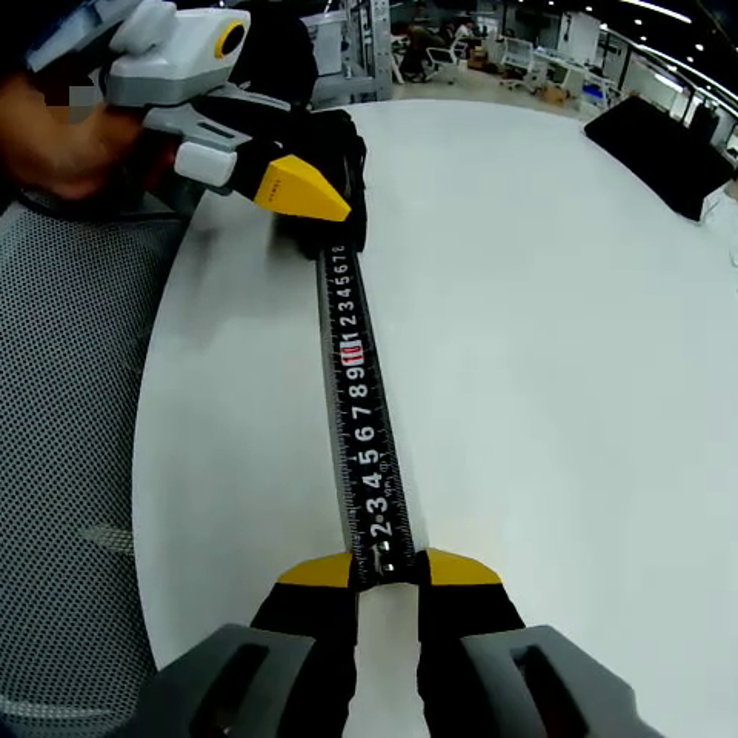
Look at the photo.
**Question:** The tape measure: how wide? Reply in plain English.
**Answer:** Roughly 2.3 centimeters.

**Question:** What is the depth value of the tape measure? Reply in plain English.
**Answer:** Estimated at 11.9 centimeters.

